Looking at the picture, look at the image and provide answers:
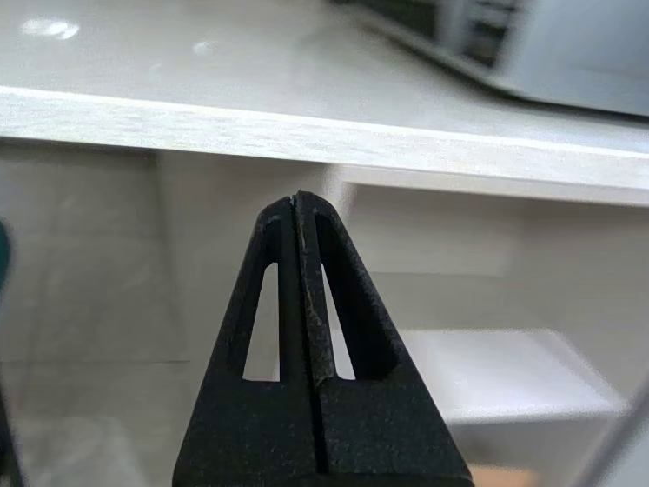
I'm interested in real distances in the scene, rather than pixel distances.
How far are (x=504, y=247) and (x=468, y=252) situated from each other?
0.070 metres

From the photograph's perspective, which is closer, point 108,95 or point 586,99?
point 108,95

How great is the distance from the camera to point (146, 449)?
113.3 cm

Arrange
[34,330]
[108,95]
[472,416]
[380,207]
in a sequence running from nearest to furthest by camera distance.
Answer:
[108,95], [472,416], [380,207], [34,330]

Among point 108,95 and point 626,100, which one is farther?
point 626,100

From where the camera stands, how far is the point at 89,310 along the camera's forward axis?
1435mm

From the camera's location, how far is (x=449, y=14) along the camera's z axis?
0.705m

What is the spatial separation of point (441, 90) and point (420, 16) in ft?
0.503

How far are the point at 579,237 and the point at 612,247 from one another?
6.3 centimetres

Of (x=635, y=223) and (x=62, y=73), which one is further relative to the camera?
(x=635, y=223)

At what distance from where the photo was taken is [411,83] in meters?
0.680

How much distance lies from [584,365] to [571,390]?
82 mm

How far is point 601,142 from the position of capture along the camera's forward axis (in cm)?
61.5

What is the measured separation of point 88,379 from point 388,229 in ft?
2.525

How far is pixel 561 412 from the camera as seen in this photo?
854mm

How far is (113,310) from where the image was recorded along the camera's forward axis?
1466 mm

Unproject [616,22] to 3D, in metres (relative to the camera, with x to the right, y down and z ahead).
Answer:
(0.309, -0.238, 0.640)

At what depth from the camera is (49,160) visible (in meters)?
2.087

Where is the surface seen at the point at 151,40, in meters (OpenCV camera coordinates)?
(-0.187, -0.220, 0.585)

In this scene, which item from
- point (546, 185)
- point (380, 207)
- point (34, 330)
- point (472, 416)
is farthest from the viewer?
point (34, 330)

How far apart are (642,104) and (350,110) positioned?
405mm

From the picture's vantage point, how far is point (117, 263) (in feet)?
5.389

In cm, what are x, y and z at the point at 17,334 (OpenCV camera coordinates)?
(-75.5, 22.5, 130.2)
